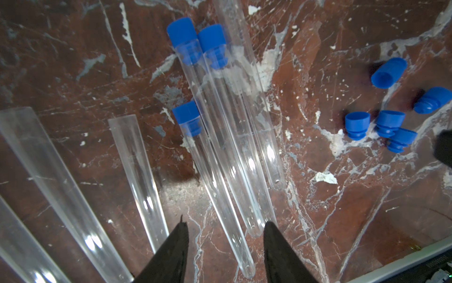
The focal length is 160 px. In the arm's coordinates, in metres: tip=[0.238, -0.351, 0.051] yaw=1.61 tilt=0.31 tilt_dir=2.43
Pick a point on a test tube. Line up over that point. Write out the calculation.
Test tube: pixel (50, 176)
Going straight down, the gripper lands at: (215, 194)
Gap right in the image ~ -0.110 m
Gap up in the image ~ 0.027 m
Image right, in the arm's axes = (cos(yaw), sin(yaw)) = (cos(1.61), sin(1.61)) = (-0.039, 0.999)
Image up, in the arm's axes = (-sin(yaw), cos(yaw)) = (-0.999, -0.039)
Move = gap right * image right + gap up * image up = -0.110 * (-0.039, 0.999) + 0.027 * (-0.999, -0.039) = (-0.023, -0.111) m
New position = tip + move = (0.238, -0.351) + (-0.023, -0.111) = (0.215, -0.462) m
Distance to move = sqrt((-0.023)**2 + (-0.111)**2) = 0.113 m
Already lined up (within 0.02 m)? 0.113 >= 0.02, so no
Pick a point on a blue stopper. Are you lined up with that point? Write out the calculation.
Blue stopper: pixel (388, 74)
Going straight down, the gripper lands at: (215, 194)
Gap right in the image ~ 0.134 m
Gap up in the image ~ 0.088 m
Image right, in the arm's axes = (cos(yaw), sin(yaw)) = (cos(1.61), sin(1.61)) = (-0.039, 0.999)
Image up, in the arm's axes = (-sin(yaw), cos(yaw)) = (-0.999, -0.039)
Move = gap right * image right + gap up * image up = 0.134 * (-0.039, 0.999) + 0.088 * (-0.999, -0.039) = (-0.093, 0.130) m
New position = tip + move = (0.238, -0.351) + (-0.093, 0.130) = (0.145, -0.221) m
Distance to move = sqrt((-0.093)**2 + 0.130**2) = 0.160 m
Lined up (within 0.02 m)? 0.160 >= 0.02, so no
